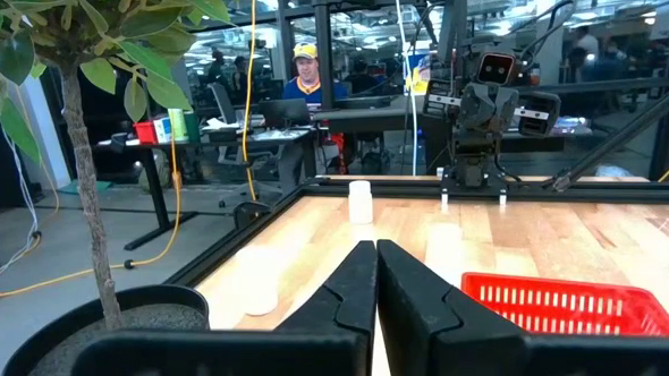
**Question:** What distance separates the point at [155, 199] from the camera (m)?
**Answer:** The camera is 2.675 m from the point at [155, 199].

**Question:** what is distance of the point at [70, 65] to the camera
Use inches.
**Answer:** Close to 7.8 in.

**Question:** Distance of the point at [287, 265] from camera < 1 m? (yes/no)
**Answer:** Yes.

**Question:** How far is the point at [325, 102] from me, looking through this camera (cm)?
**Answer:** It's 116.9 cm away.

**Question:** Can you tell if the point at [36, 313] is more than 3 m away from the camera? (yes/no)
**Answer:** No.

